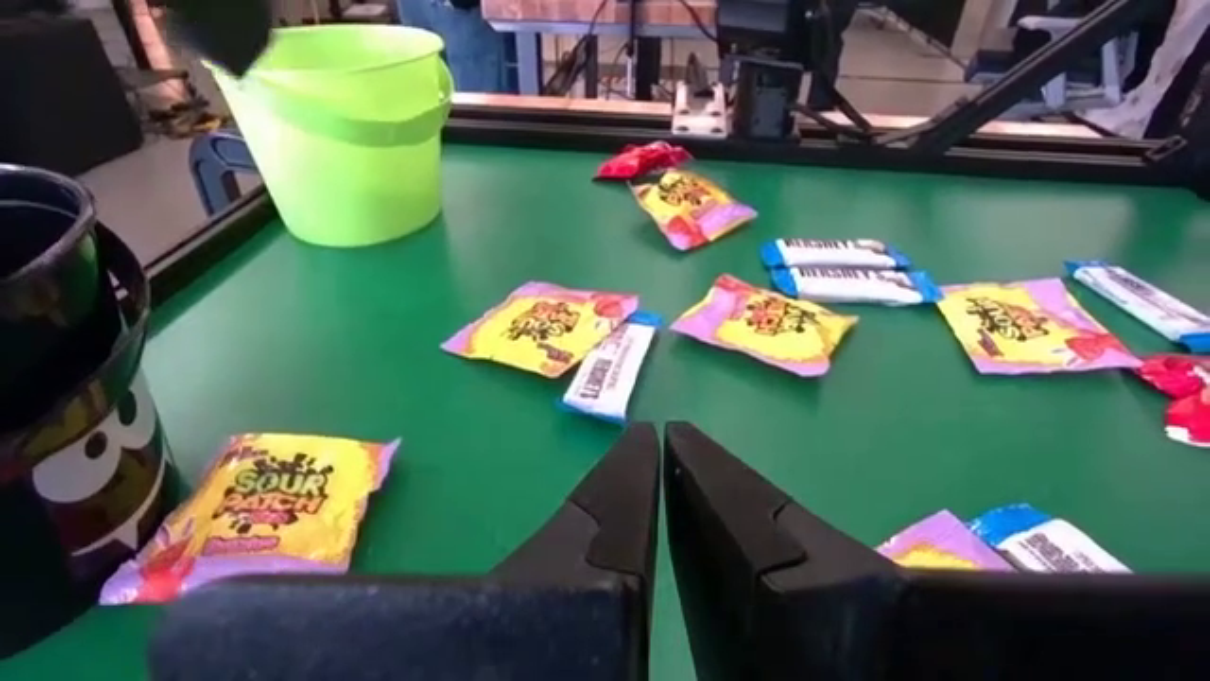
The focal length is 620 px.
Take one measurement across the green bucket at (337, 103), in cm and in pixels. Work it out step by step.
True size ≈ 13.3 cm
Edge pixels: (260, 170), (450, 81)
Size in the image = sqrt((450 - 260)^2 + (170 - 81)^2) = 210 px
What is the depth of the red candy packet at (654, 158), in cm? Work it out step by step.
True size ≈ 7.3 cm
Edge pixels: (600, 167), (688, 153)
Size in the image = sqrt((688 - 600)^2 + (167 - 153)^2) = 89 px
Depth = focal length * true size / size in the image = 620 * 7.3 / 89 = 50.9 cm
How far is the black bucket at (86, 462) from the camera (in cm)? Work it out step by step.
True size ≈ 13.5 cm
Edge pixels: (87, 195), (87, 606)
Size in the image = 606 - 195 = 411 px
Depth = focal length * true size / size in the image = 620 * 13.5 / 411 = 20.4 cm
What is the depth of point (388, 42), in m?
0.44
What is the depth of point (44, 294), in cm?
16.3
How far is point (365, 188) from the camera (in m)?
0.39
